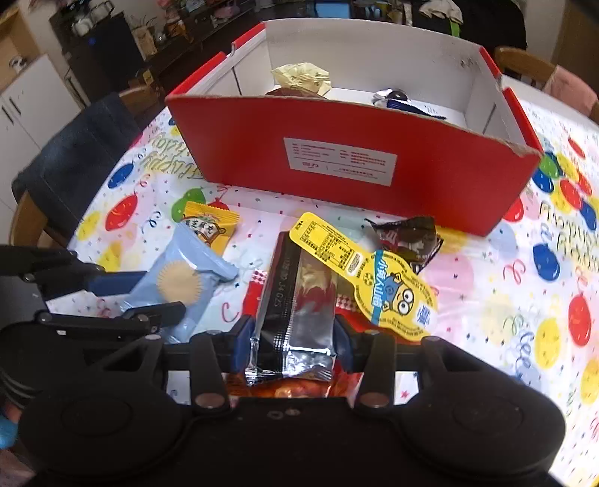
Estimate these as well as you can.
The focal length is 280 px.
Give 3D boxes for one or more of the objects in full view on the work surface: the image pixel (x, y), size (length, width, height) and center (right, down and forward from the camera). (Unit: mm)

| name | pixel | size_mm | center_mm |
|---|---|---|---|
| dark brown candy wrapper | [416, 240] | [53, 22, 48] | [73, -1, 192] |

